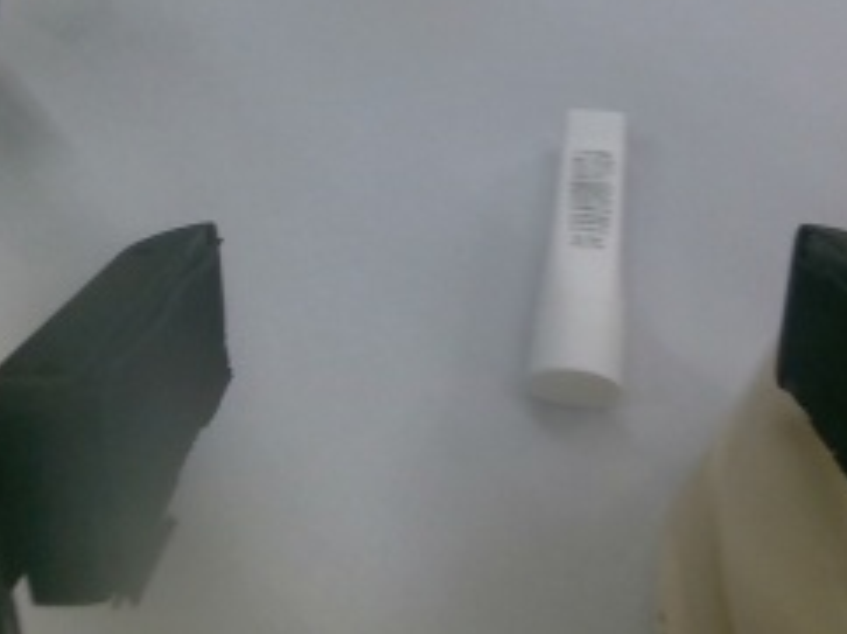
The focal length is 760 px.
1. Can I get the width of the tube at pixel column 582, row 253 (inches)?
~0.8 inches
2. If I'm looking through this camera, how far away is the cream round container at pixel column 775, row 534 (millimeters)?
~99 millimeters
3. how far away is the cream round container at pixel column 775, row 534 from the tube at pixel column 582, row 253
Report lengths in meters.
~0.111 meters
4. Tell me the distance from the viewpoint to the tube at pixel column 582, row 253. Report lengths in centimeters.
~20.5 centimeters
